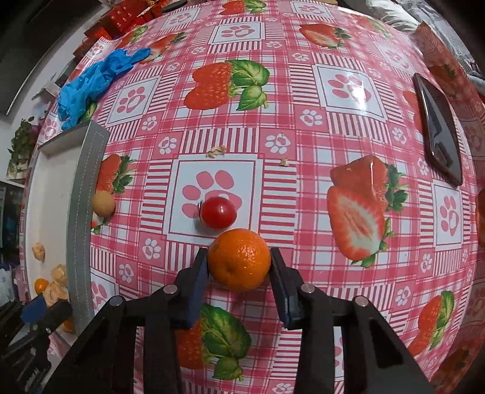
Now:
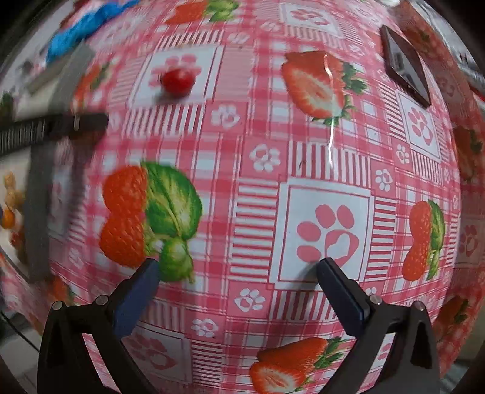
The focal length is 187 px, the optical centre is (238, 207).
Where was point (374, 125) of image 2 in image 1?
[406, 245]
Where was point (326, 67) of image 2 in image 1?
[372, 184]
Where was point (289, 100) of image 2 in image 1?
[333, 243]
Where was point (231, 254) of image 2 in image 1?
[273, 367]
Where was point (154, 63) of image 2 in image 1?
[183, 177]
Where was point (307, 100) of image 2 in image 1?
[349, 240]
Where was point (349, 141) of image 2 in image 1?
[380, 275]
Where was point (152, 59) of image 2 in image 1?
[180, 171]
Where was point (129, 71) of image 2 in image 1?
[156, 182]
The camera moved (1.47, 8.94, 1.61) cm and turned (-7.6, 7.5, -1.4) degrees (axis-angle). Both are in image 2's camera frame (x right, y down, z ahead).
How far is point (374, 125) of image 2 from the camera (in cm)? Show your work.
In image 1: (406, 245)
Lens distortion: too large to triangulate
Depth ~ 11.5 cm
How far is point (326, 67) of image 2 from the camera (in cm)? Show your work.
In image 1: (372, 184)
Lens distortion: too large to triangulate
Depth ~ 11.6 cm
